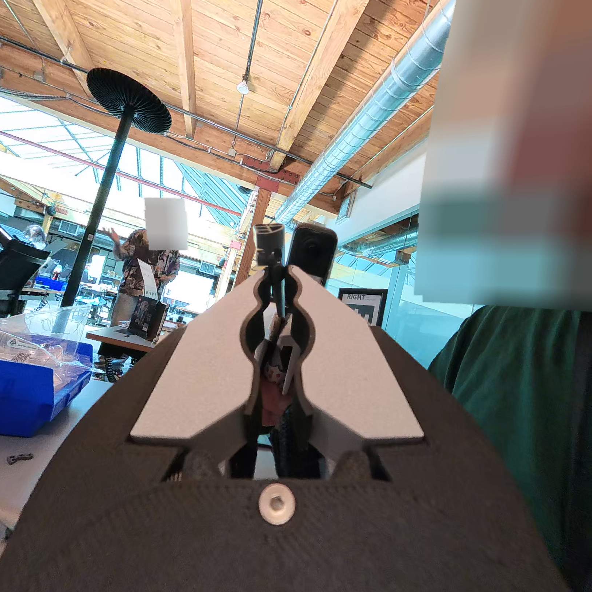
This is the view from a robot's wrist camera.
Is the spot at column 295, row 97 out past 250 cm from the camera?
Yes.
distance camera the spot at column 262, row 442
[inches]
Somewhere near 22.5 in.
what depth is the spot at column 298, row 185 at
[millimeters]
3762 mm from the camera.
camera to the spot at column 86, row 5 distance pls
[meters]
Estimated at 2.747 m.
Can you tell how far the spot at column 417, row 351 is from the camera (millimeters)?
It's about 3547 mm away.
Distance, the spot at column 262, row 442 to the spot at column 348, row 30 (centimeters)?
Close to 281.2 cm.
